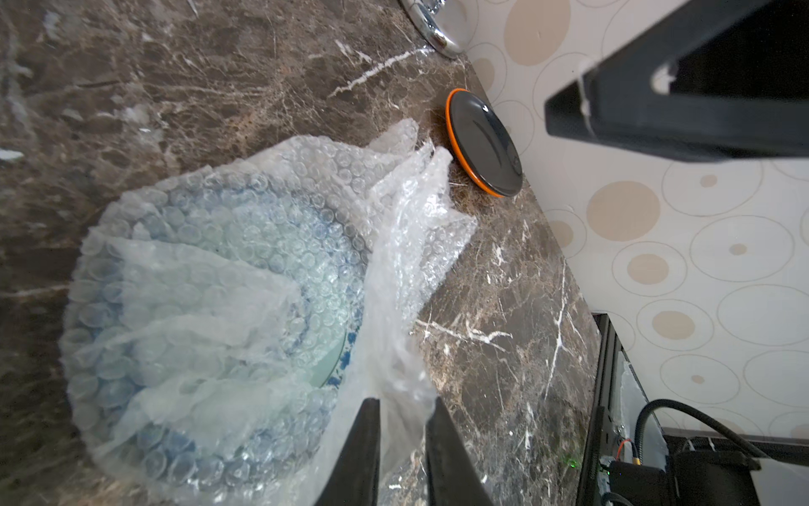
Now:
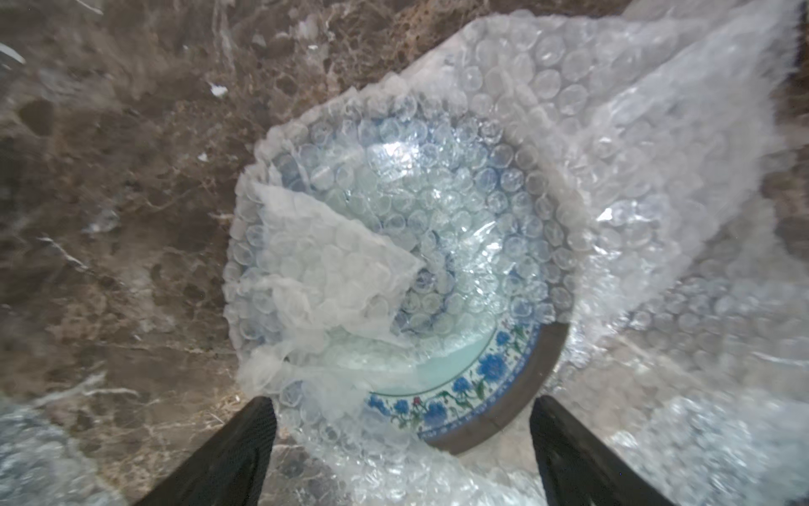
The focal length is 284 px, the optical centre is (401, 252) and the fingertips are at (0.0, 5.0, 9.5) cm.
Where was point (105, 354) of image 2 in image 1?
out of view
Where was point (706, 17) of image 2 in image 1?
[402, 155]
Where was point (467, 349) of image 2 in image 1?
[330, 354]
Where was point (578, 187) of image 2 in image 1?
[374, 227]
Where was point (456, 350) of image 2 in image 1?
[323, 357]
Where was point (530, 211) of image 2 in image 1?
[350, 247]
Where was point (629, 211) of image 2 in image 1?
[398, 235]
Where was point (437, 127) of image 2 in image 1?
[283, 196]
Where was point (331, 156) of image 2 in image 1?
[195, 216]
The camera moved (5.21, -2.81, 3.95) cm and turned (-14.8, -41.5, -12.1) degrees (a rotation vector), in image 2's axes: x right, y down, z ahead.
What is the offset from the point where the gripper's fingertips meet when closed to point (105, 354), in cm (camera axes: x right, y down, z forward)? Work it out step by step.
Same point in image 1: out of view, so can't triangulate
Estimated depth ≈ 13.7 cm
Right of the camera ≈ -14.3 cm
Down from the camera ≈ 4.6 cm
Offset = (right, down, depth) − fingertips = (-14.3, 4.6, 13.7) − (0.0, 5.0, 9.5) = (-14.3, -0.4, 4.2) cm
Is that point where the fingertips would close? no
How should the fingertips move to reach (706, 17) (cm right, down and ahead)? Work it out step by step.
Same point in image 1: (402, 155)
Lens distortion: small, but non-square pixels can throw off triangulation
Estimated depth ≈ 9.5 cm
Right of the camera ≈ 10.3 cm
Down from the camera ≈ -7.4 cm
Offset = (right, down, depth) − fingertips = (10.3, -7.4, 9.5) − (0.0, 5.0, 9.5) = (10.3, -12.4, 0.0) cm
Is that point where the fingertips would close? no
